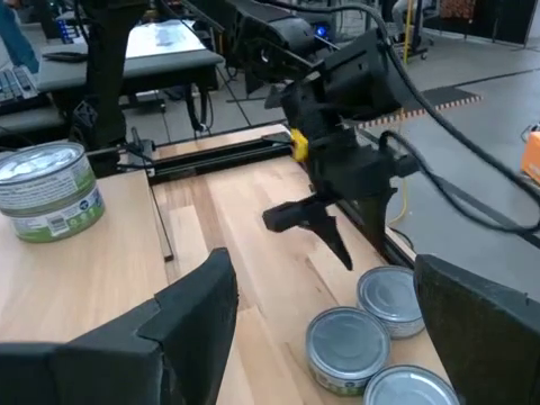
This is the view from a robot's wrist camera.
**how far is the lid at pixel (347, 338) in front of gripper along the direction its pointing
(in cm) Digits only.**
20.8

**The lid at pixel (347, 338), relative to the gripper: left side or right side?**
right

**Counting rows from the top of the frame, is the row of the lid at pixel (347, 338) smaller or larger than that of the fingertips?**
larger

